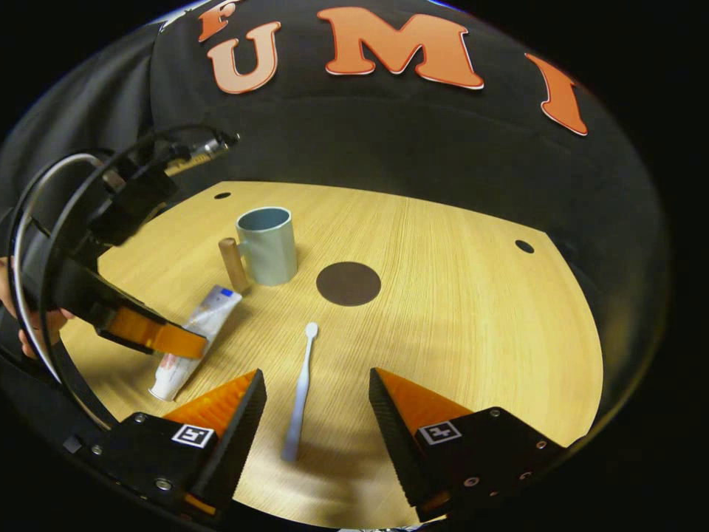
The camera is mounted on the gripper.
Input: Does the gap between the lens and the spot at pixel column 475, row 362 exceed 10cm? (yes/no)
Output: Yes
Input: Of the spot at pixel column 164, row 365 and the spot at pixel column 454, row 202, which is a longer way from the camera?
Output: The spot at pixel column 454, row 202
Input: I'm trying to tell which is farther from the camera, the spot at pixel column 123, row 335 or the spot at pixel column 447, row 423.
Output: The spot at pixel column 123, row 335
Input: How far does the camera sit from the spot at pixel column 170, row 236? Roughly is fine.
Output: ~42cm
